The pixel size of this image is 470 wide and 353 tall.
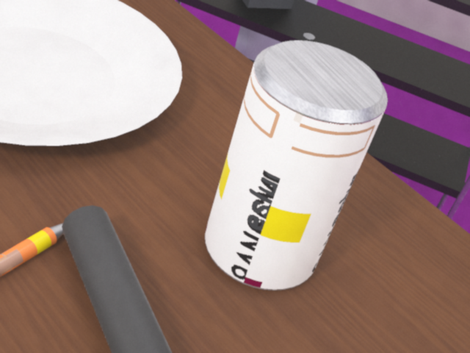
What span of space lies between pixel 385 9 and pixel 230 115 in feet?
6.609

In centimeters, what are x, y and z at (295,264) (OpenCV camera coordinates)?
(3.2, 4.6, 38.9)

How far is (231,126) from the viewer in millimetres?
513

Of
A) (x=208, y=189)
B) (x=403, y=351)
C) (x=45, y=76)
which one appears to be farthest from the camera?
(x=45, y=76)

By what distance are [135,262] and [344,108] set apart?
144 millimetres

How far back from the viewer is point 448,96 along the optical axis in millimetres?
1354

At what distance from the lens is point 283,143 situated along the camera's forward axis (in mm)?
339

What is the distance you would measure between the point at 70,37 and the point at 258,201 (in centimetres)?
25.0

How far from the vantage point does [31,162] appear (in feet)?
1.435

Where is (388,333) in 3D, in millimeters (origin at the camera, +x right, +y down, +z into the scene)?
(83, 85, 400)

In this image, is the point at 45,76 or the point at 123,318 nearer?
the point at 123,318

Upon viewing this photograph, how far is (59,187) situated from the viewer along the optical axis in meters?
0.427

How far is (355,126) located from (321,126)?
0.016 metres

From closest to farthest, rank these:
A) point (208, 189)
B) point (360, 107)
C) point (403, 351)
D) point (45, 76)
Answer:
point (360, 107) < point (403, 351) < point (208, 189) < point (45, 76)

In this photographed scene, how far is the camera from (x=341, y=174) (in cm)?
35.3

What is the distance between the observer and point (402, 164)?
4.821 feet

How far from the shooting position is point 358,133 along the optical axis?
0.337 metres

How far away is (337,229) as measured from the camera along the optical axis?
456 millimetres

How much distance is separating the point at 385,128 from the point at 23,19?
1.117 metres

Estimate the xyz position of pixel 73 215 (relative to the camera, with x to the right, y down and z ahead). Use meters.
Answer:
(-0.083, 0.020, 0.381)

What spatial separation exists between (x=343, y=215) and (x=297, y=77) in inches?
5.88
